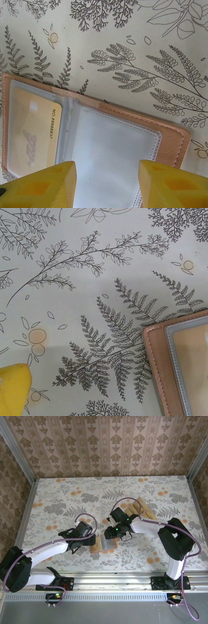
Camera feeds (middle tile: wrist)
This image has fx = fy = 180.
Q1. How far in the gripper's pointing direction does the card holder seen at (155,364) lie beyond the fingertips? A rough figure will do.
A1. 1 inch

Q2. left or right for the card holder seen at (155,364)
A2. Right

